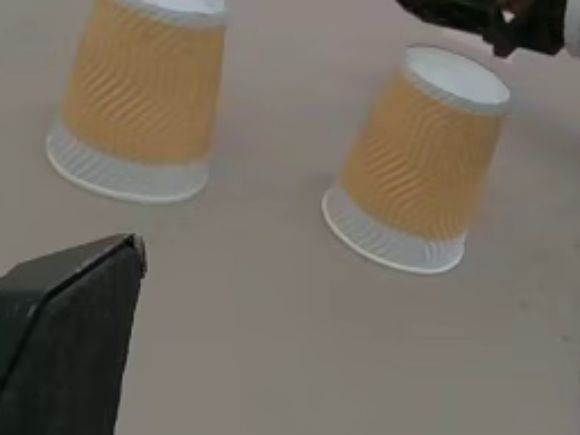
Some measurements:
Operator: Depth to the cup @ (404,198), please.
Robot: approx. 0.402 m
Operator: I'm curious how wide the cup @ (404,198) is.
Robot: approx. 0.060 m
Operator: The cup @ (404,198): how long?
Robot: approx. 0.101 m
